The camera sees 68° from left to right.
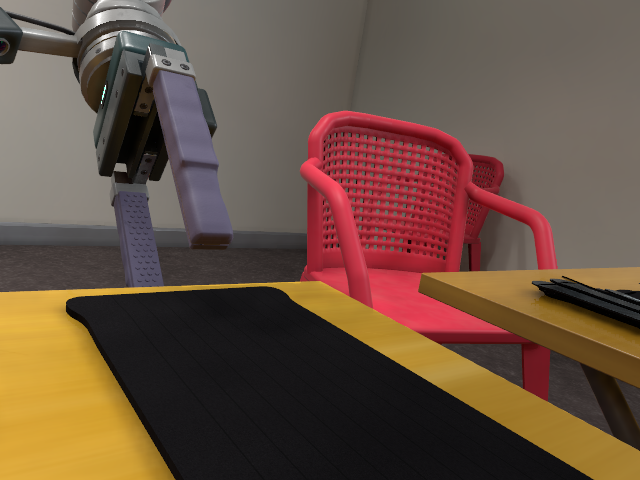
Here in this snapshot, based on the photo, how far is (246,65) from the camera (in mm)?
2518

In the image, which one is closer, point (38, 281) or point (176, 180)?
point (176, 180)

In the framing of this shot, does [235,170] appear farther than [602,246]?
Yes

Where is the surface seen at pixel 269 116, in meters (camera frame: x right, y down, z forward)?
(-0.284, -0.695, 2.663)

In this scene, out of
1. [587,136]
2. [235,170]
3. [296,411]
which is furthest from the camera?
[235,170]

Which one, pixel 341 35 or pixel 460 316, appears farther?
pixel 341 35

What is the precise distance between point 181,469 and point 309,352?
3.09 inches

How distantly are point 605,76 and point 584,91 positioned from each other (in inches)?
3.28

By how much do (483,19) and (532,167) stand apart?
29.90 inches

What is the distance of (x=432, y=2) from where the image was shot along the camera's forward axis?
2.443m

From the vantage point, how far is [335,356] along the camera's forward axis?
180mm

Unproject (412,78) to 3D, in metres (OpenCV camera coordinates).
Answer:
(0.497, -0.868, 2.544)

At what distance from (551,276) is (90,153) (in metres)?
2.213

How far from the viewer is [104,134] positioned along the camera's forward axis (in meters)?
0.287

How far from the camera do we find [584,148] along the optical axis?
71.35 inches

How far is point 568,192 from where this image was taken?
1858 millimetres

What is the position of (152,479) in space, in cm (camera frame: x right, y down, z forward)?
(-3.8, 5.4, 10.6)

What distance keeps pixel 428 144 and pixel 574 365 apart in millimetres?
1104

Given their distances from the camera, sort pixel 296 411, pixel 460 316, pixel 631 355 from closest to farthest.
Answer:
pixel 296 411, pixel 631 355, pixel 460 316

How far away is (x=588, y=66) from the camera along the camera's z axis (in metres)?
1.807

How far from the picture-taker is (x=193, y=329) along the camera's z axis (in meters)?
0.184

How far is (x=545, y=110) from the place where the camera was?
194.1cm

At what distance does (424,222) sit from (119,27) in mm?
924
